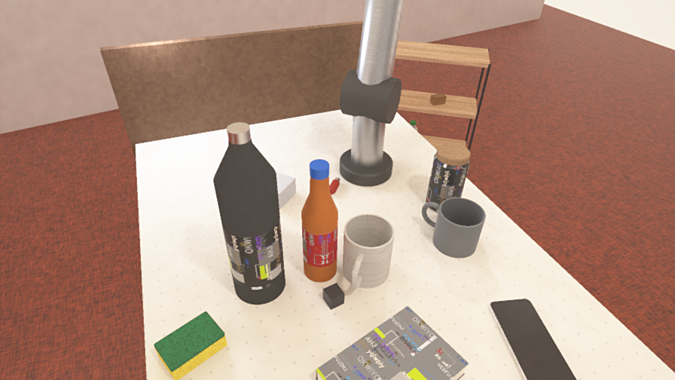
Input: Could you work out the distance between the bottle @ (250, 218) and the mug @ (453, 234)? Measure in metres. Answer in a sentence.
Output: I get 0.378 m.
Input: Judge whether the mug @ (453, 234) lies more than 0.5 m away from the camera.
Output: Yes
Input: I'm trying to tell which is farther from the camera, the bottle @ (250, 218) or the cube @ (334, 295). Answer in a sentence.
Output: The cube is the more distant one.
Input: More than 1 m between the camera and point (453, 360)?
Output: No
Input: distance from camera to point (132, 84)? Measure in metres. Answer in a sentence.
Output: That's 1.005 m.
